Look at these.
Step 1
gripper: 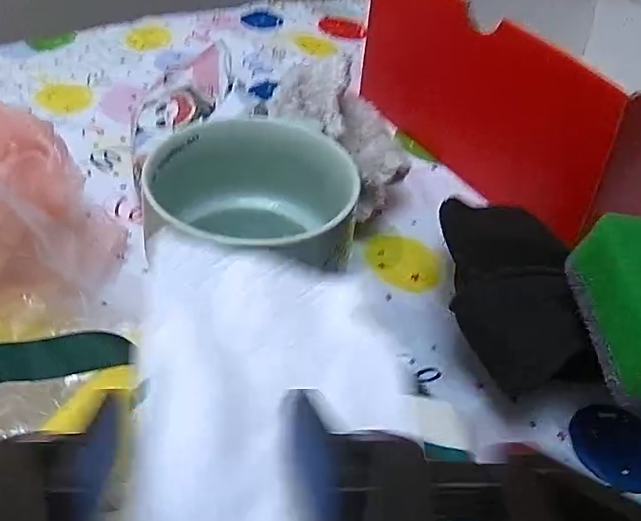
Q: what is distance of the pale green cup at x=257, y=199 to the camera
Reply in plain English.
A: About 12.2 in from the camera.
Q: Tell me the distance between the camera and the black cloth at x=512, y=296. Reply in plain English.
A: Roughly 10.2 in.
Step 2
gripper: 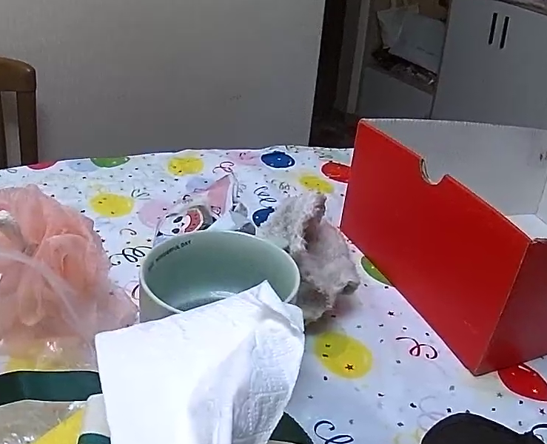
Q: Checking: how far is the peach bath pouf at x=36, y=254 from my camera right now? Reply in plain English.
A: The peach bath pouf at x=36, y=254 sits about 11.9 in away.
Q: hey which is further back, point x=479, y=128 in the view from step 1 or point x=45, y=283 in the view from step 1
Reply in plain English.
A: Point x=479, y=128 in the view from step 1 is the more distant one.
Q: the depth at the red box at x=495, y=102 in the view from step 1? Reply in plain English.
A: Approximately 14.3 in.
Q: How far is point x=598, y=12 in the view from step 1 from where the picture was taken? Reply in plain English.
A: Somewhere near 22.2 in.
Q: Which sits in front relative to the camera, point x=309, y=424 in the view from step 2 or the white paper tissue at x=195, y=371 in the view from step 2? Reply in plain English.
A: It looks like the white paper tissue at x=195, y=371 in the view from step 2 is nearer.
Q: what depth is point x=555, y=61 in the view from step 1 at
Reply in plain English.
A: Depth: 12.5 in.
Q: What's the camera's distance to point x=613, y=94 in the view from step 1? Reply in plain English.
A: Approximately 11.5 in.
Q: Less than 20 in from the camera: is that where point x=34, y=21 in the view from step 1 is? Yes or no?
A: No.
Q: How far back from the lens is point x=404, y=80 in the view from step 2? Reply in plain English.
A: The depth is 115.5 in.
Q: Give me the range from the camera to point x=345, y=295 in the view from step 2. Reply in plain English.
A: It's 16.6 in away.
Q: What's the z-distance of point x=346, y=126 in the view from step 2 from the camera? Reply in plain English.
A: Approximately 129.2 in.
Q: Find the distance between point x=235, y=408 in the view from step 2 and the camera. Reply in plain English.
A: The camera is 6.3 in from point x=235, y=408 in the view from step 2.
